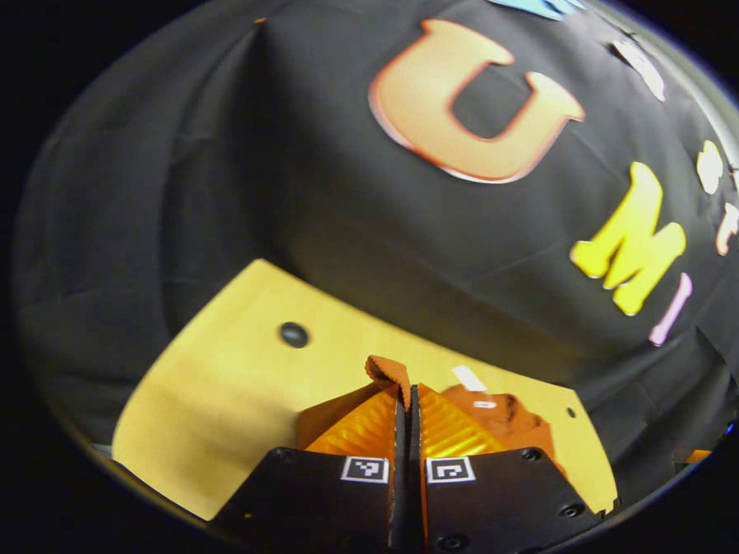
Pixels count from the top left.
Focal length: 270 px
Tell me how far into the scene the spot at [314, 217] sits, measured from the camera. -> 38.1 cm.
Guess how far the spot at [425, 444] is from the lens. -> 7.6 cm.
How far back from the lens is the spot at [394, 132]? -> 30.1 cm.
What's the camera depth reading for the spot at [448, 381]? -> 43.0 cm.
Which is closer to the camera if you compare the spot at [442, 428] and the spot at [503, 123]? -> The spot at [442, 428].
